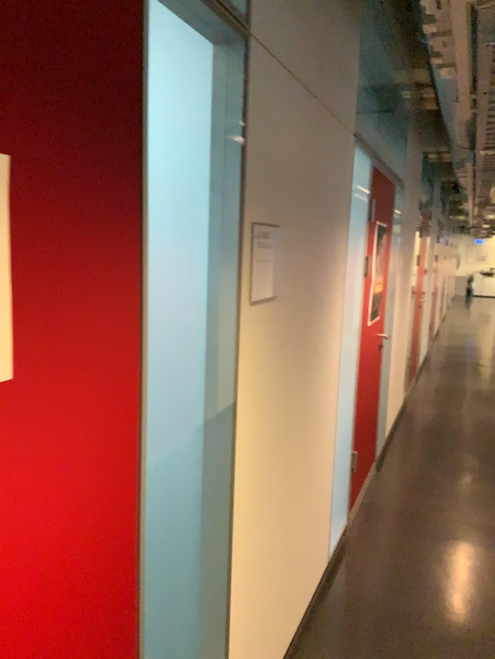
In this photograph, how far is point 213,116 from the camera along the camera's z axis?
141cm

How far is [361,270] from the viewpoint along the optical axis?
295 centimetres

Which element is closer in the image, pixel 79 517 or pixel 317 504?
pixel 79 517

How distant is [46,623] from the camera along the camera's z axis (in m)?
0.83

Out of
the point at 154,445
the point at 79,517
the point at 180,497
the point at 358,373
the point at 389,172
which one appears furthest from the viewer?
the point at 389,172

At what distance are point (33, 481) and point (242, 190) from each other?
2.90 feet

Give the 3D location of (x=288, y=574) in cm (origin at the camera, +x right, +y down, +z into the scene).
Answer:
(16, 94, 207)

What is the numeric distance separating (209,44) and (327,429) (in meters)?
1.70

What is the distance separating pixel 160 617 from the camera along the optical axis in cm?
136

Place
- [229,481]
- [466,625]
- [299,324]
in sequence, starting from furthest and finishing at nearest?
[466,625] > [299,324] > [229,481]

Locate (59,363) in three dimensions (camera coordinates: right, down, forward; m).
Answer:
(-0.27, 0.06, 0.80)

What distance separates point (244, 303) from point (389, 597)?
6.37 feet

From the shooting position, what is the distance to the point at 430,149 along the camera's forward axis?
15.1 feet

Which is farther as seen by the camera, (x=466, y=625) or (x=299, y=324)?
(x=466, y=625)

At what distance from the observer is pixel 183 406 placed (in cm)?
140

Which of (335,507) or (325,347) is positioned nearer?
(325,347)

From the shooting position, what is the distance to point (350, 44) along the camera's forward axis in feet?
7.32

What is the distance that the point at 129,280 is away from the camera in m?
0.95

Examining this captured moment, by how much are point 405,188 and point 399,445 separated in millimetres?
2183

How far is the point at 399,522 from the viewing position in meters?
3.37

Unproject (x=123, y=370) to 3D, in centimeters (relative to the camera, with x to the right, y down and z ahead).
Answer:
(-21, 8, 96)

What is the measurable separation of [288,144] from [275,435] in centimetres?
93

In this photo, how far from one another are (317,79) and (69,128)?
1.31 m
